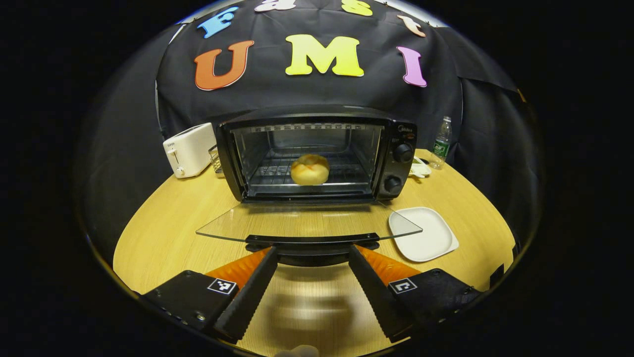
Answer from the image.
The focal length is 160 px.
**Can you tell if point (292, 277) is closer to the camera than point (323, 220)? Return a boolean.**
true

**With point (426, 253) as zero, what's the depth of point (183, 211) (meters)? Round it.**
0.09 m

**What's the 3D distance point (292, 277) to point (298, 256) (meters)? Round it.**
0.09 m

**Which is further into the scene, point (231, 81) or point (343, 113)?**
point (231, 81)

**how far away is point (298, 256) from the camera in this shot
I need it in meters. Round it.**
0.14 m

